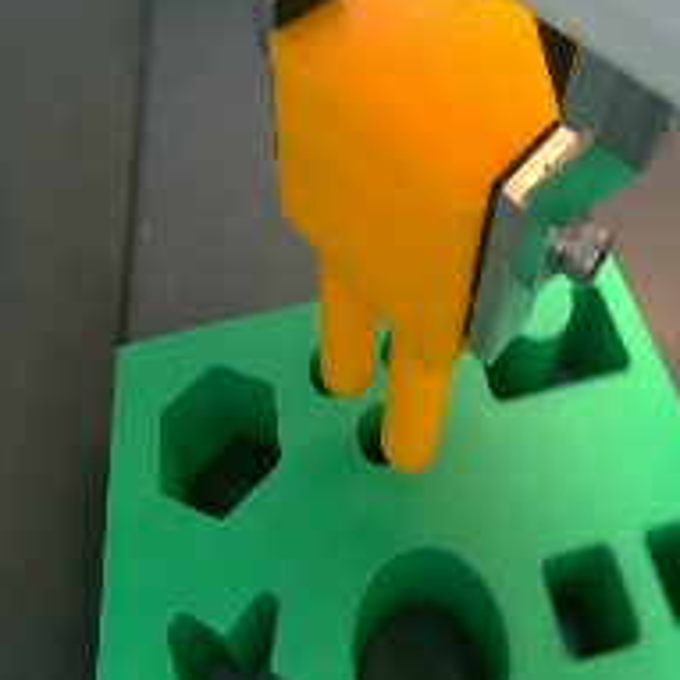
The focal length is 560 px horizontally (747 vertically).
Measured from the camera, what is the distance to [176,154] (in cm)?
38.4

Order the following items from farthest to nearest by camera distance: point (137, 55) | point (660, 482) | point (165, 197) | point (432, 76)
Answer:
point (137, 55), point (165, 197), point (660, 482), point (432, 76)

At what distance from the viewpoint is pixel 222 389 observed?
0.26m

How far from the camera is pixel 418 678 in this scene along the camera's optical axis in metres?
0.23

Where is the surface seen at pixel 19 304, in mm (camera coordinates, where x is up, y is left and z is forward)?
(13, 154, 271)

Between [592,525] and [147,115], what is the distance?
13.95 inches

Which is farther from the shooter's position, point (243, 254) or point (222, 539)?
point (243, 254)

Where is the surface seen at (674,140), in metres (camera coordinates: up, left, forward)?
(0.100, -0.224, 0.363)

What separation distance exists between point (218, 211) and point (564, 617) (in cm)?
26.0

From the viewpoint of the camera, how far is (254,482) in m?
0.27

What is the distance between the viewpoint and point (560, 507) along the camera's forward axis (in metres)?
0.20

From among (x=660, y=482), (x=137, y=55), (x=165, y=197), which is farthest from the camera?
(x=137, y=55)

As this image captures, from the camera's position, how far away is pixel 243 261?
337 mm

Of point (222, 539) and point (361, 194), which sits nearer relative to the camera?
point (361, 194)

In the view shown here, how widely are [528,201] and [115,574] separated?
0.18 m

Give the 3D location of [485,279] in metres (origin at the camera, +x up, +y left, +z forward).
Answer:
(0.010, -0.033, 0.125)

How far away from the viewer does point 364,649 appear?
0.23 meters

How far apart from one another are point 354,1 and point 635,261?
247mm

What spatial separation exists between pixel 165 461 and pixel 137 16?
0.33m

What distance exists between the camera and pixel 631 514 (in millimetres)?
203

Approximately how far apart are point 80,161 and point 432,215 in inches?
11.24

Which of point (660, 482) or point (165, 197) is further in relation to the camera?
point (165, 197)

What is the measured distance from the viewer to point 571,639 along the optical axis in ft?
0.74
